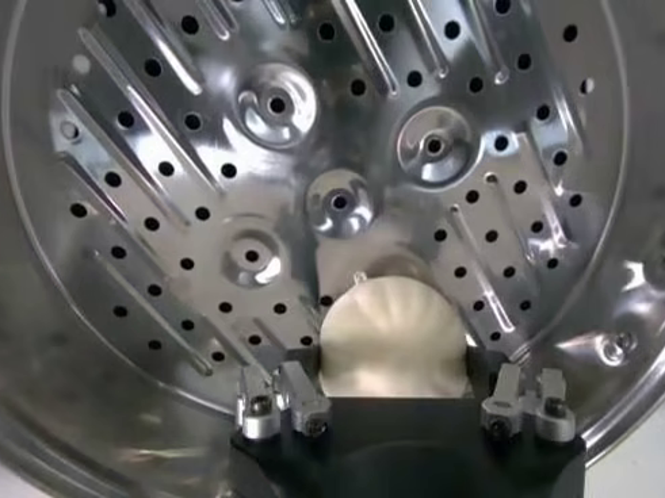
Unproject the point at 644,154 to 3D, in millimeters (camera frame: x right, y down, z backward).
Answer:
(141, -43, -188)

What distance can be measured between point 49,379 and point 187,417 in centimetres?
6.8

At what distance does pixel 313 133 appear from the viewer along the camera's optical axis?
0.20 meters

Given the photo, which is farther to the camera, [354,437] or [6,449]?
[6,449]

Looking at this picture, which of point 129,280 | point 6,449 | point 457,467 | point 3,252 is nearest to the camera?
point 457,467

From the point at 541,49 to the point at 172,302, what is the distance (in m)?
0.21

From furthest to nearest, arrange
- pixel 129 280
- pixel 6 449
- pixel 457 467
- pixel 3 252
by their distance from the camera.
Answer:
pixel 129 280 → pixel 3 252 → pixel 6 449 → pixel 457 467

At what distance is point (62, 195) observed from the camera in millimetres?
208

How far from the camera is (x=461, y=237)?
0.22m

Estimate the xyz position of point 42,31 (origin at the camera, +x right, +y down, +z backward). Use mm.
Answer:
(-110, -83, -178)

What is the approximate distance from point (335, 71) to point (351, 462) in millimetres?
149

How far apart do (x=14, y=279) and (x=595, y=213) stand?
10.56 inches

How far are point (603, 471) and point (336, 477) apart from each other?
41.9cm

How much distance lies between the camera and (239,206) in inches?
8.27

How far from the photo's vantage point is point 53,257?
0.710 ft

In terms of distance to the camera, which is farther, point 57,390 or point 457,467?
point 57,390

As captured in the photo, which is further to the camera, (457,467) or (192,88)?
(192,88)

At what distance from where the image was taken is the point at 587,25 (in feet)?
0.58

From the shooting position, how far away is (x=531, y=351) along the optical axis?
0.24m

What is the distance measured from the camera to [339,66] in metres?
0.19

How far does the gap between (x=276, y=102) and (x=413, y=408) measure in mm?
136

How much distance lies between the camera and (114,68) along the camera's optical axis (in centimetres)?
18.6

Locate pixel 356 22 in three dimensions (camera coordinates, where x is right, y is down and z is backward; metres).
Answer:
(0.010, -0.092, -0.179)
